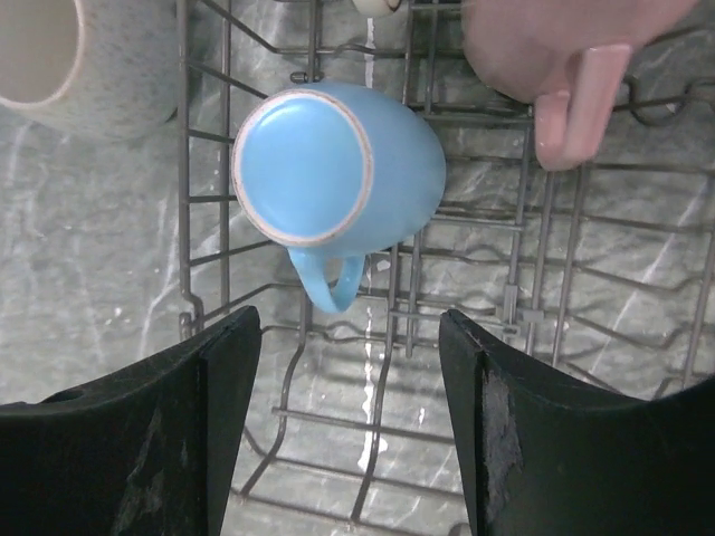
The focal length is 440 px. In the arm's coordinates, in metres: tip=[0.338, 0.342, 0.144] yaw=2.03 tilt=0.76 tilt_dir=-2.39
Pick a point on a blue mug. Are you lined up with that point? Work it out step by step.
Blue mug: at (335, 168)
Spot straight below the gripper: (414, 259)
Error right in the picture ~ -0.011 m
Error up in the picture ~ 0.049 m
Picture right, in the arm's axes = (cos(yaw), sin(yaw)) = (cos(2.03), sin(2.03)) = (-0.443, 0.896)
Picture up, in the arm's axes = (-sin(yaw), cos(yaw)) = (-0.896, -0.443)
Move = error right * picture right + error up * picture up = -0.011 * (-0.443, 0.896) + 0.049 * (-0.896, -0.443) = (-0.039, -0.032) m
Goal = tip + move = (0.338, 0.342) + (-0.039, -0.032) = (0.299, 0.310) m
Distance to move = sqrt((-0.039)**2 + (-0.032)**2) = 0.050 m
Lined up (within 0.02 m)? 0.050 >= 0.02, so no
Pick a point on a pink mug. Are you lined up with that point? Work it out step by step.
Pink mug: at (547, 45)
Spot straight below the gripper: (414, 259)
Error right in the picture ~ 0.061 m
Error up in the picture ~ 0.095 m
Picture right, in the arm's axes = (cos(yaw), sin(yaw)) = (cos(2.03), sin(2.03)) = (-0.443, 0.896)
Picture up, in the arm's axes = (-sin(yaw), cos(yaw)) = (-0.896, -0.443)
Move = error right * picture right + error up * picture up = 0.061 * (-0.443, 0.896) + 0.095 * (-0.896, -0.443) = (-0.112, 0.013) m
Goal = tip + move = (0.338, 0.342) + (-0.112, 0.013) = (0.226, 0.355) m
Distance to move = sqrt((-0.112)**2 + 0.013**2) = 0.113 m
Lined up (within 0.02 m)? 0.113 >= 0.02, so no
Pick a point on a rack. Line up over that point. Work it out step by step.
Rack: at (526, 335)
Spot straight below the gripper: (414, 259)
Error right in the picture ~ 0.069 m
Error up in the picture ~ -0.044 m
Picture right, in the arm's axes = (cos(yaw), sin(yaw)) = (cos(2.03), sin(2.03)) = (-0.443, 0.896)
Picture up, in the arm's axes = (-sin(yaw), cos(yaw)) = (-0.896, -0.443)
Move = error right * picture right + error up * picture up = 0.069 * (-0.443, 0.896) + (-0.044) * (-0.896, -0.443) = (0.009, 0.081) m
Goal = tip + move = (0.338, 0.342) + (0.009, 0.081) = (0.347, 0.423) m
Distance to move = sqrt(0.009**2 + 0.081**2) = 0.081 m
Lined up to begin with (within 0.02 m)? 0.081 >= 0.02, so no
